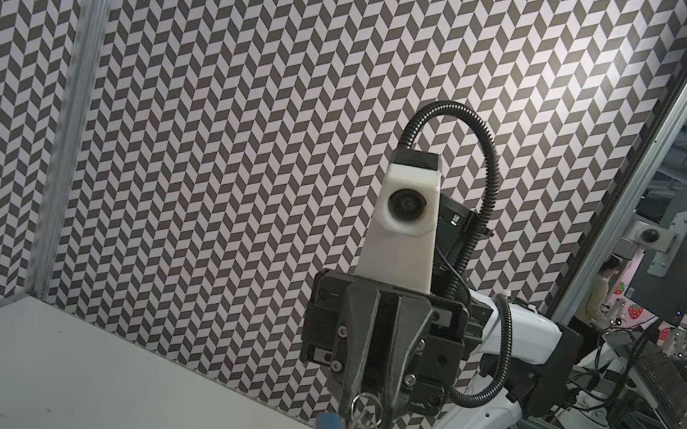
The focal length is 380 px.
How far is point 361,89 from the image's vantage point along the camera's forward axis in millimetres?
717

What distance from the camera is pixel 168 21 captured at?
2.296ft

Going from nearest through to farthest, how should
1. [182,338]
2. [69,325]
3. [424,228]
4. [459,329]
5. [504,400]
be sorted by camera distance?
[424,228], [459,329], [504,400], [69,325], [182,338]

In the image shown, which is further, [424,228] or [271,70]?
[271,70]

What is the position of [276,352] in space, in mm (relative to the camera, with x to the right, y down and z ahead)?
(-144, 286, 791)

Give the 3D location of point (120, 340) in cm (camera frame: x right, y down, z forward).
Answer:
(-44.7, 24.1, 70.7)

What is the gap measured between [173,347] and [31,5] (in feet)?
2.054

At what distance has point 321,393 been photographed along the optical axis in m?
0.800

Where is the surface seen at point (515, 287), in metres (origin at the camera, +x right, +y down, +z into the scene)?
(0.336, 0.136, 0.760)

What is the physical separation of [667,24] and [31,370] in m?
1.180

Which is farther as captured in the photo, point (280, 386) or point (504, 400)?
point (280, 386)

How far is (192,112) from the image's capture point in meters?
0.724

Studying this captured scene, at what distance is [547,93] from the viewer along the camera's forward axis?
2.351 ft

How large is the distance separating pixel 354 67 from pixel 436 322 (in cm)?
56.6

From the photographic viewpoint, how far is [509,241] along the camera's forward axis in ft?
2.461

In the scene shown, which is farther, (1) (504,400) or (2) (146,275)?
(2) (146,275)

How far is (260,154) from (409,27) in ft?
1.123

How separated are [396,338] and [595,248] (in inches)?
26.72

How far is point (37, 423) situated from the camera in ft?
1.581

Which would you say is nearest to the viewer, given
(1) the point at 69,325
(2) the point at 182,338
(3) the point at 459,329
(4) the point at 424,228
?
(4) the point at 424,228

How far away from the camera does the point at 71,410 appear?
0.523 metres

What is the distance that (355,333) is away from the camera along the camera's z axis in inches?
7.76

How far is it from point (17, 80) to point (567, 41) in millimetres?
916
